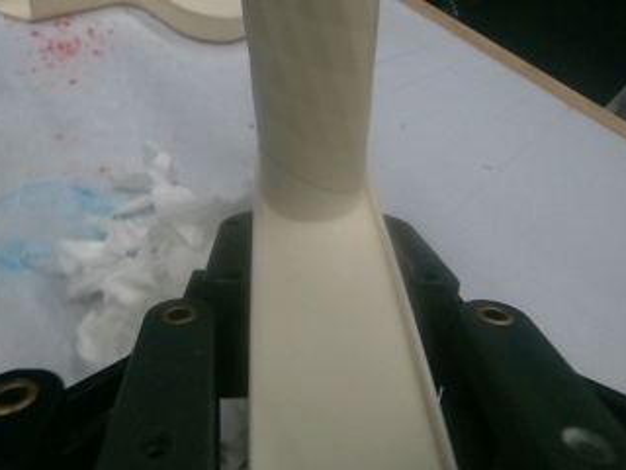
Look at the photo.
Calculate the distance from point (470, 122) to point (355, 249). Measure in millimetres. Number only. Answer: 257
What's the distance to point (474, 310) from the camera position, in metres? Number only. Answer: 0.075
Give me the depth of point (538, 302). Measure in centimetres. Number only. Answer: 21.4
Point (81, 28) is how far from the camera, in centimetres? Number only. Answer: 24.8
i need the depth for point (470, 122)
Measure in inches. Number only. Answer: 12.2
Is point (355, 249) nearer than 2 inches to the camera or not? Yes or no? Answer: No.
